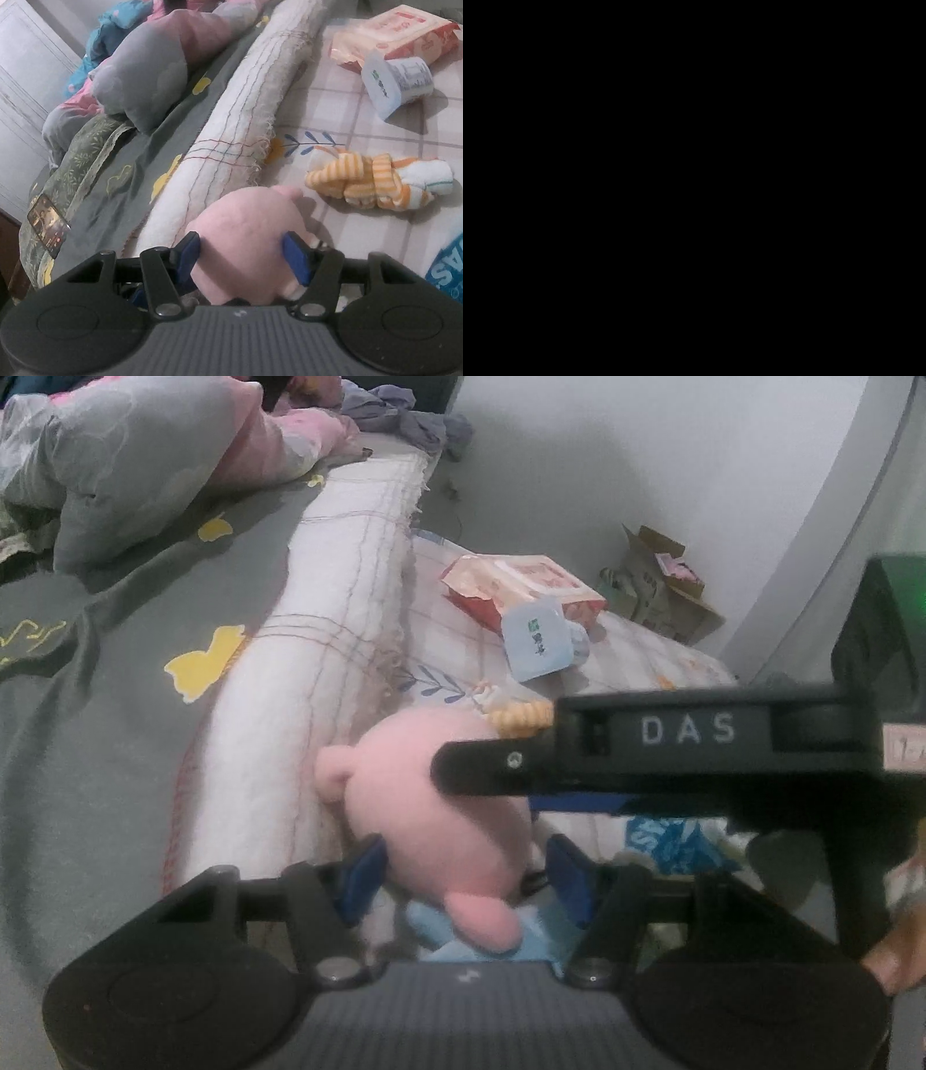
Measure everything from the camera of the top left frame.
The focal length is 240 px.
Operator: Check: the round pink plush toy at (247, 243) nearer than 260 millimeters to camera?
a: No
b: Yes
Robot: b
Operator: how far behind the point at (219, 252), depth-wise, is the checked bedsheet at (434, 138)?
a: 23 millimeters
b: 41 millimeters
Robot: b
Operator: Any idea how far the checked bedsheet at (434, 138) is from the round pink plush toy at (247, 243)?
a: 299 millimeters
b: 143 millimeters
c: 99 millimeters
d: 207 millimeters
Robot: d
